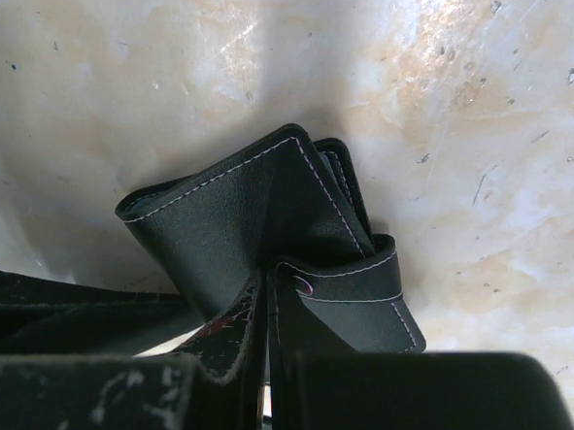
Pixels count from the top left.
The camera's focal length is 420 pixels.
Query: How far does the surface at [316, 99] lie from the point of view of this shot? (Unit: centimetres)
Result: 11.7
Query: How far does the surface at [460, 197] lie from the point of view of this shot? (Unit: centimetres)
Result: 13.5
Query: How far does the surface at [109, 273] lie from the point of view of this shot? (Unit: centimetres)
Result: 17.1
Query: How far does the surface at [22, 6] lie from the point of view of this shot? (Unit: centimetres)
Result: 10.6
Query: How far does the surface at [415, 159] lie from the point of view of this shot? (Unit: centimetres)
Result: 12.7
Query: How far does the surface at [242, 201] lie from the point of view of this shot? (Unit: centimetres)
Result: 13.1
